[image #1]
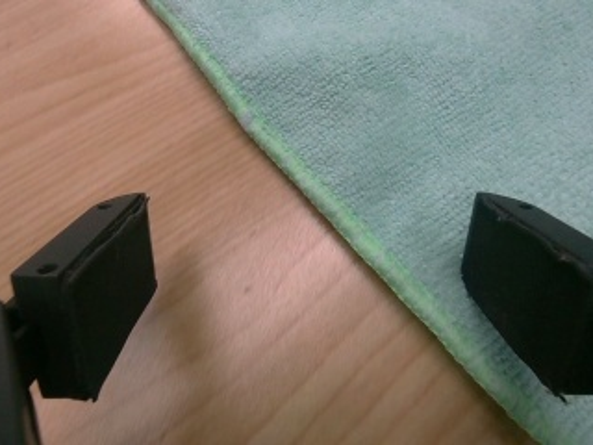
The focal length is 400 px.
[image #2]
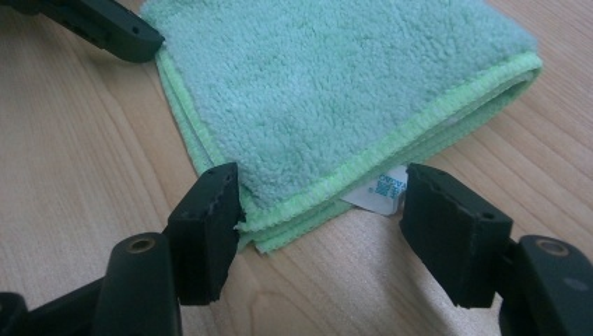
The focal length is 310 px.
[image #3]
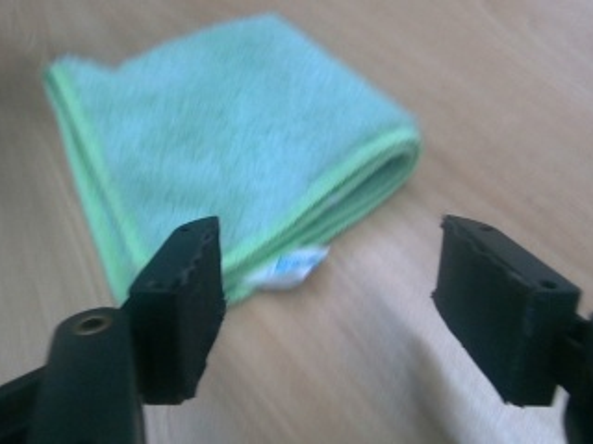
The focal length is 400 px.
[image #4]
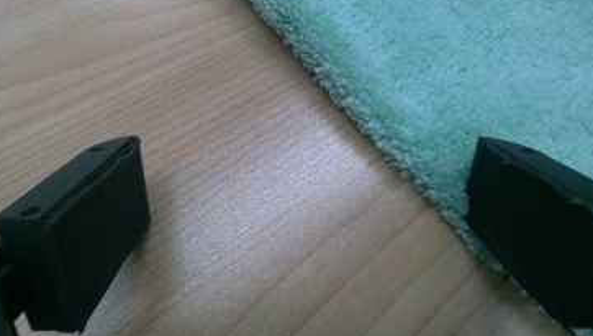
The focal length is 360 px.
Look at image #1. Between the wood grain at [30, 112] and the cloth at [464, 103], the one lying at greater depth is the wood grain.
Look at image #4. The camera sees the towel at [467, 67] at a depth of 10.8 centimetres.
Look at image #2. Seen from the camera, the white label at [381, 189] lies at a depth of 9.4 centimetres.
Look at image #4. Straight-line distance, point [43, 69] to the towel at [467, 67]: 13.5 centimetres.
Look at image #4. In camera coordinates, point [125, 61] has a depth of 11.6 centimetres.
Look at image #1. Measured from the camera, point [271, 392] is 9.7 centimetres away.
